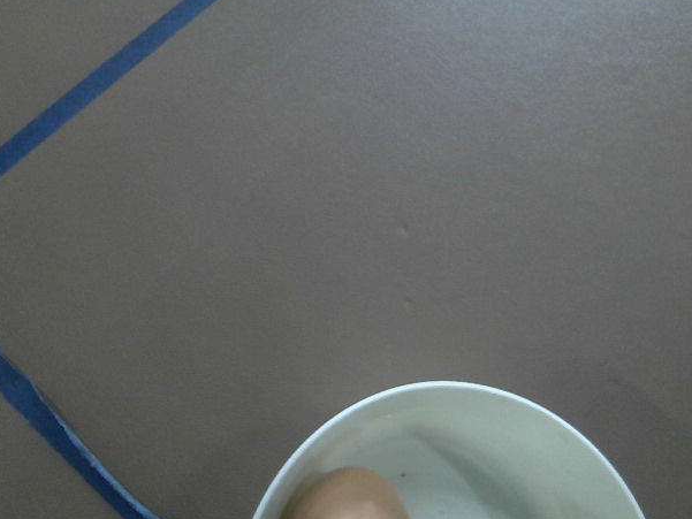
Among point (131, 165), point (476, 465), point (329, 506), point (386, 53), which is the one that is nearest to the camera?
point (329, 506)

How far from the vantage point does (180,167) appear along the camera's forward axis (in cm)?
21.8

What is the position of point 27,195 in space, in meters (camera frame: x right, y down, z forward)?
(-0.125, -0.025, 0.209)

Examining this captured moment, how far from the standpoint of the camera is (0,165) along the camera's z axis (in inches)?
8.31

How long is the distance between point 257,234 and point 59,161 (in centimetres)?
8.4

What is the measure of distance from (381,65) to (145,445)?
7.21 inches

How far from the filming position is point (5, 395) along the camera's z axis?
0.189m

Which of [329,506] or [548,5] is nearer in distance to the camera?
[329,506]

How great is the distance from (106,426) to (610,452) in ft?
0.616

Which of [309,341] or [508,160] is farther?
[508,160]

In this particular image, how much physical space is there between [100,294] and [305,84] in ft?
0.396

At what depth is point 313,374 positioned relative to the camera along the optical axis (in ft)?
0.660

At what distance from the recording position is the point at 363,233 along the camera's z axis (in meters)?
0.218

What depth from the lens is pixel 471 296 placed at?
215 mm

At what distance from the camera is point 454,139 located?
23.3cm

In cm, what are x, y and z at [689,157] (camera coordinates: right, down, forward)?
(15.5, -4.6, 24.2)

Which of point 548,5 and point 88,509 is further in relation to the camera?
point 548,5

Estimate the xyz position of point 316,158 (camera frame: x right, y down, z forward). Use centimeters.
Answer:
(-1.3, -4.2, 22.5)

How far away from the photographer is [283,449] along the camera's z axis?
19.3 cm

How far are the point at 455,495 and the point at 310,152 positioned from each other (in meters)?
0.144

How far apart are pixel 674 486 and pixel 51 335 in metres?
0.241

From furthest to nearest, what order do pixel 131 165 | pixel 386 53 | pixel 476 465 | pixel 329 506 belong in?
pixel 386 53 > pixel 131 165 > pixel 476 465 > pixel 329 506

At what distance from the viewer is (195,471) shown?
0.617 ft
